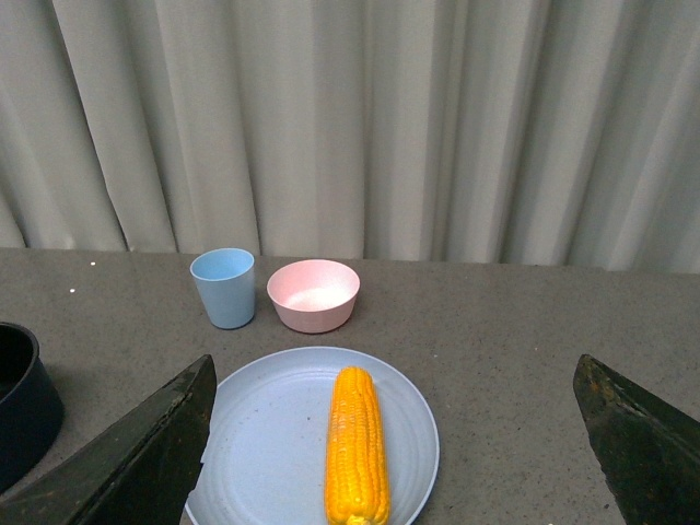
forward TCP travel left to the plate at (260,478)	16cm
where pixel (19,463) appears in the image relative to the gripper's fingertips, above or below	below
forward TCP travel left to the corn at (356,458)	14cm
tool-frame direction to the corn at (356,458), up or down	down
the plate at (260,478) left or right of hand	left
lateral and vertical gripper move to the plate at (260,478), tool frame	left 9cm / down 27cm
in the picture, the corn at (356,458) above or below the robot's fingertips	below
